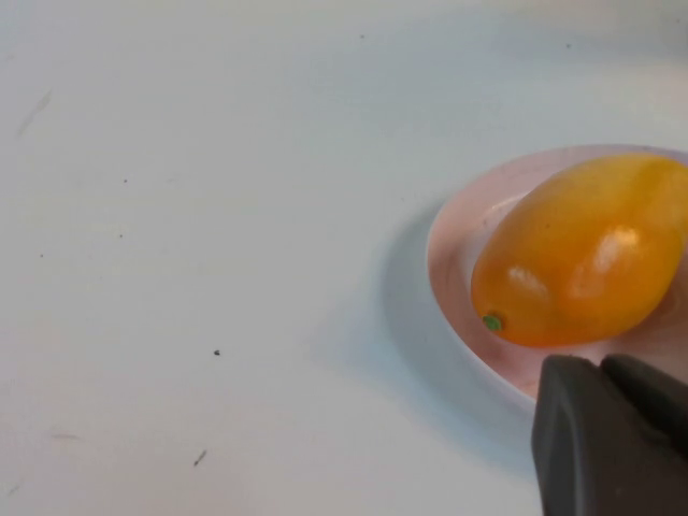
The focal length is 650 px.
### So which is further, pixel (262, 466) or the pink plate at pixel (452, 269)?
The pink plate at pixel (452, 269).

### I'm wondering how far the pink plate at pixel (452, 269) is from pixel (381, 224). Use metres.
0.055 metres.

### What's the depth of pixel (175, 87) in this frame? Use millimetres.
480 millimetres.

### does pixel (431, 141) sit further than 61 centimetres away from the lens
No.

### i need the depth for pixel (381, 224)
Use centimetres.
34.7 centimetres.

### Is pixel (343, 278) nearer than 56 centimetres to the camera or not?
Yes.

